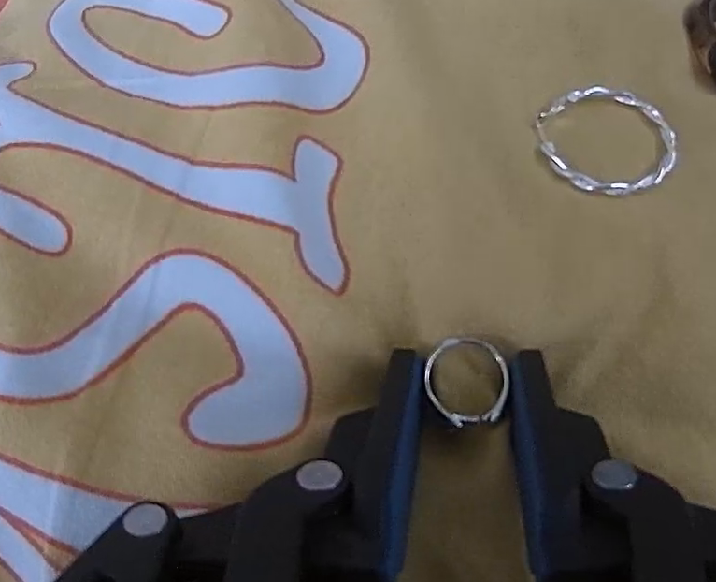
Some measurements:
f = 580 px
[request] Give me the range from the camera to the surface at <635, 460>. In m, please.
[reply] approximately 0.101m
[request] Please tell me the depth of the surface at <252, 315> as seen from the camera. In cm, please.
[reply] approximately 11.3cm
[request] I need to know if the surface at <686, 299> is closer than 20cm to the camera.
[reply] yes
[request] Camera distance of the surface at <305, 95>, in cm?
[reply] approximately 14.3cm
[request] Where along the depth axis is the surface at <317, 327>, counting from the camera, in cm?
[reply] approximately 11.3cm
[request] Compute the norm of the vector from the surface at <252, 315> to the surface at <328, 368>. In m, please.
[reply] approximately 0.018m
